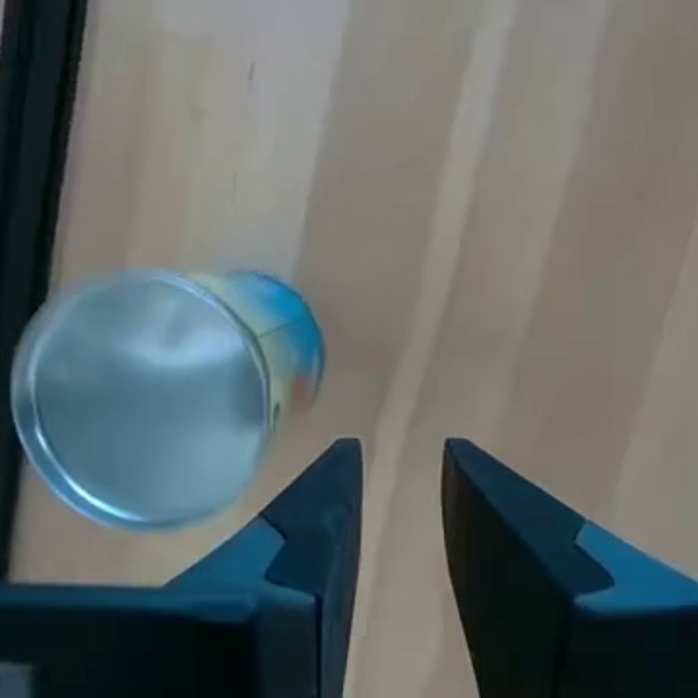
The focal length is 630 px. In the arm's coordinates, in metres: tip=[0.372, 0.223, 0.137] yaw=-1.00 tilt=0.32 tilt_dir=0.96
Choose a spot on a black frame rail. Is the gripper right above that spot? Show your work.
Black frame rail: at (16, 253)
Spot straight below the gripper: (412, 386)
Gap right in the image ≈ -0.153 m
Gap up in the image ≈ 0.053 m
Image right, in the arm's axes = (cos(yaw), sin(yaw)) = (cos(-1.00), sin(-1.00)) = (0.540, -0.841)
Image up, in the arm's axes = (-sin(yaw), cos(yaw)) = (0.841, 0.540)
Move = gap right × image right + gap up × image up = -0.153 × (0.540, -0.841) + 0.053 × (0.841, 0.540) = (-0.038, 0.157) m
Target = tip + move = (0.372, 0.223) + (-0.038, 0.157) = (0.334, 0.380) m
Length of the move = √((-0.038)² + 0.157²) = 0.162 m
Lined up (within 0.02 m)? 0.162 ≥ 0.02, so no
